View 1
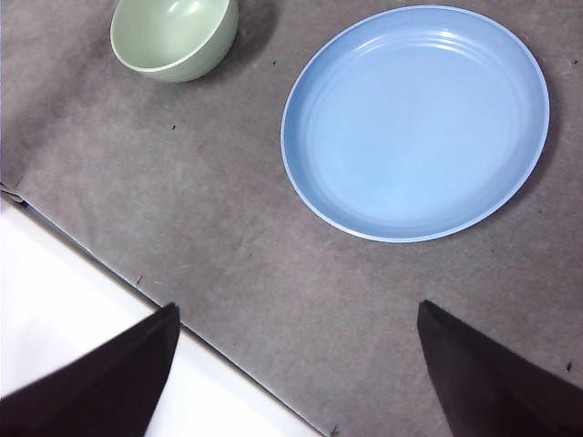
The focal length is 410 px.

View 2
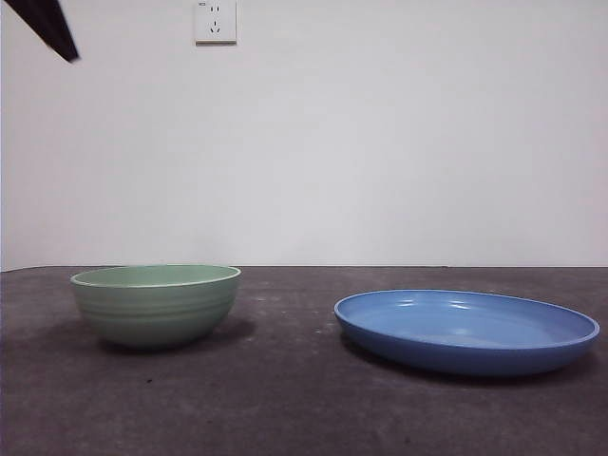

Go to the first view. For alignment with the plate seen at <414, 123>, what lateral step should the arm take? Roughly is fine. Right 94 millimeters
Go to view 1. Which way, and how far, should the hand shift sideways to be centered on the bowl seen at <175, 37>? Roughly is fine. Left 137 millimeters
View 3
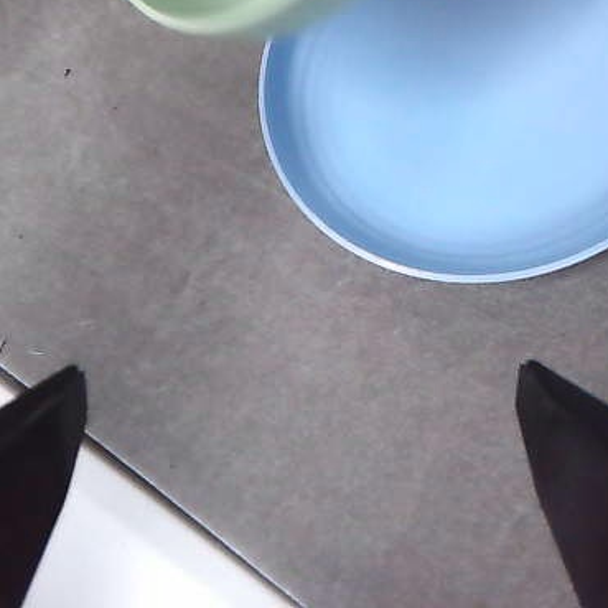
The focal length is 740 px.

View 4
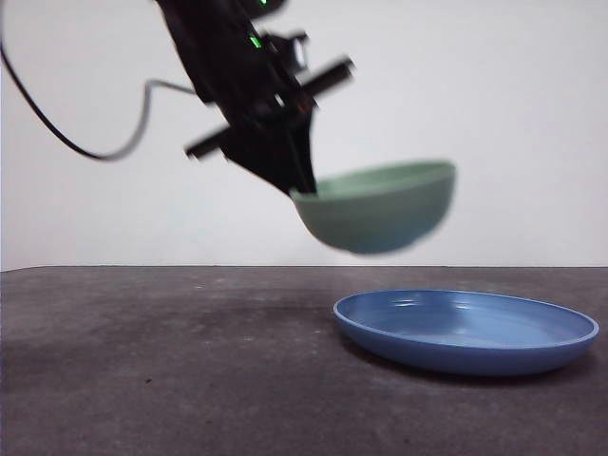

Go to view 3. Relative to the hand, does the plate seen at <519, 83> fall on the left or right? Right
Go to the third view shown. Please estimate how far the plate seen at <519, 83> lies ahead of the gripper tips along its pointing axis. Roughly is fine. 229 millimeters
